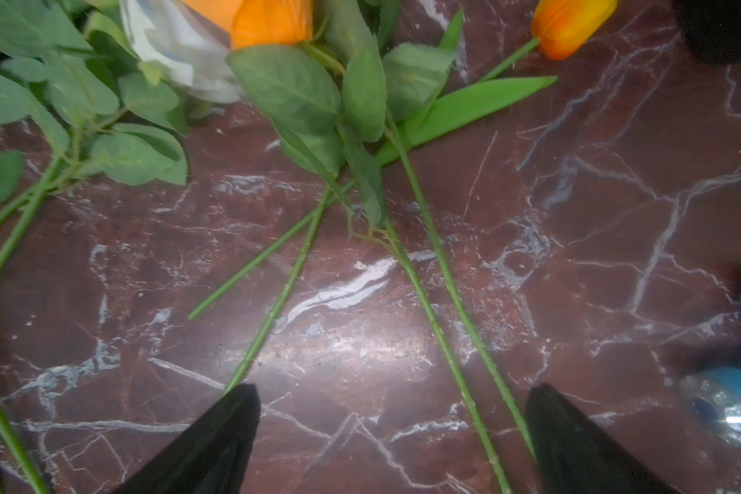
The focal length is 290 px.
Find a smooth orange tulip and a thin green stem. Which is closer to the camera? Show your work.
Smooth orange tulip: pixel (274, 15), depth ~ 14.4 cm
Thin green stem: pixel (276, 308), depth ~ 20.8 cm
Depths: 14.4 < 20.8
Answer: smooth orange tulip
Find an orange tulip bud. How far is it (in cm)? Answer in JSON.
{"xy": [575, 8], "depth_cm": 16.8}
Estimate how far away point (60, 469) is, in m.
0.223
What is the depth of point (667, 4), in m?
0.191
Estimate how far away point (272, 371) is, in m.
0.214
